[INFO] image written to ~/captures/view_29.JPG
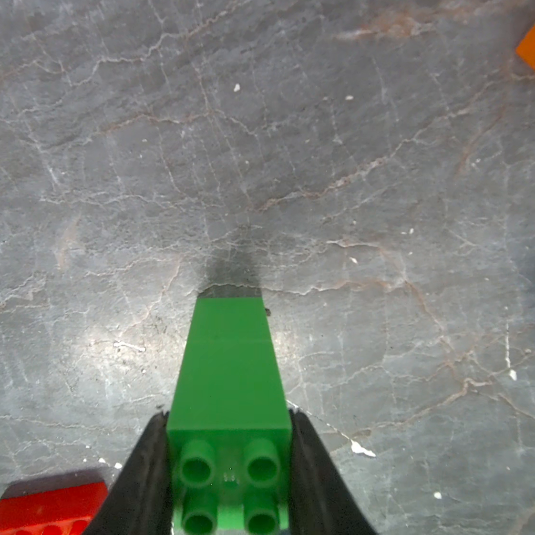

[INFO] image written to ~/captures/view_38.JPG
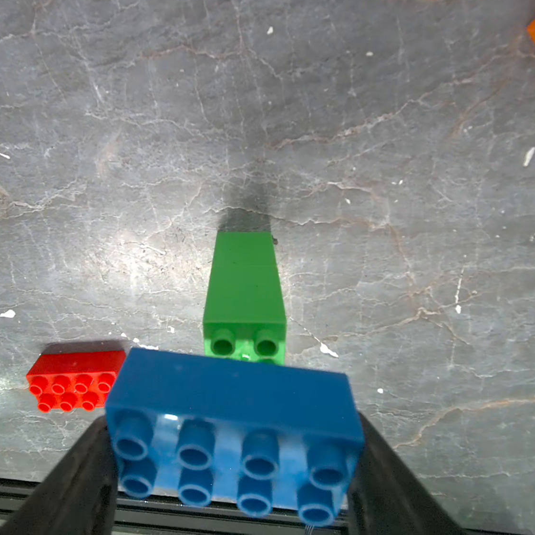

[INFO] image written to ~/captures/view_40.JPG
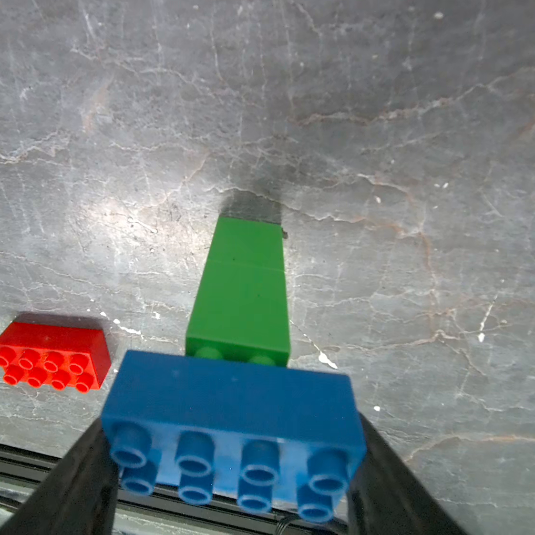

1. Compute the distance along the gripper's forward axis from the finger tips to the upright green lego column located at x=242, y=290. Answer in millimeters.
33 millimeters
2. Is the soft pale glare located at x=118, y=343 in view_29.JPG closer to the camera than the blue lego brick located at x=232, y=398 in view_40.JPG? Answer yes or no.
no
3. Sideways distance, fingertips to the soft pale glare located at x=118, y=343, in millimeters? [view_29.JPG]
57 millimeters to the left
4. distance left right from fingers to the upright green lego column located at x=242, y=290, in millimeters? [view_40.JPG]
4 millimeters to the right
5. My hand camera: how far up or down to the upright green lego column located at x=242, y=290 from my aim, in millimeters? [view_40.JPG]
24 millimeters up
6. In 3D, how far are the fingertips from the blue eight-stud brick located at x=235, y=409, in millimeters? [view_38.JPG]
21 millimeters
